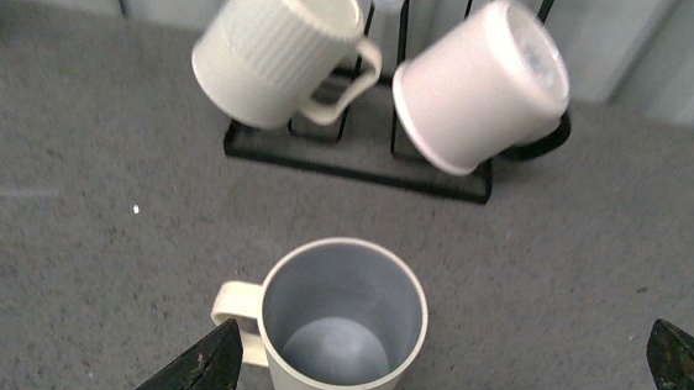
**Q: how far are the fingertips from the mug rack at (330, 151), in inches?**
From the fingertips, the distance to the mug rack at (330, 151) comes to 13 inches.

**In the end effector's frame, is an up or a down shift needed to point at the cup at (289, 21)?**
For pointing at the cup at (289, 21), the required vertical shift in the tool frame is up.

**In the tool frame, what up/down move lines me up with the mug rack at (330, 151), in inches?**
The gripper's vertical error to the mug rack at (330, 151), expressed in its own frame, is 4 inches down.

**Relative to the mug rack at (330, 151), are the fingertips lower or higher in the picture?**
The fingertips are lower in the picture.

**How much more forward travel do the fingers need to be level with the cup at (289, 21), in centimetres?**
Measured along the approach axis, the fingertips are short of the cup at (289, 21) by 23 centimetres.

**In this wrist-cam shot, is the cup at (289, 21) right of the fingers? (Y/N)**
N

